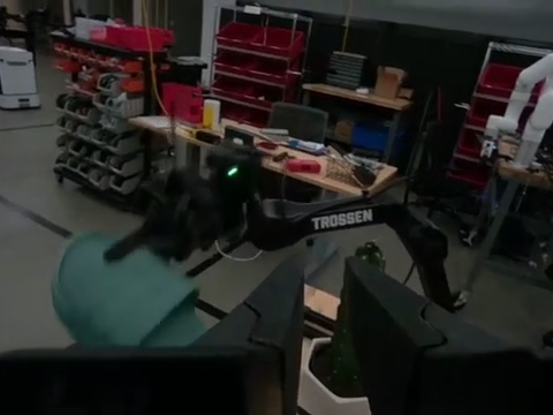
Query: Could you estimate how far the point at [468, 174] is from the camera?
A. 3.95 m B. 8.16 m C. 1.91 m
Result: A
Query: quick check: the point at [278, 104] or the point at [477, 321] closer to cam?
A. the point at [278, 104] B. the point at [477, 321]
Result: B
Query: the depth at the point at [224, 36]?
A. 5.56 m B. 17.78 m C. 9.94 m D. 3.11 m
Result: A
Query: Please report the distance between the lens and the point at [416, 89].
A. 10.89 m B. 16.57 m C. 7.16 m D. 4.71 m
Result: D
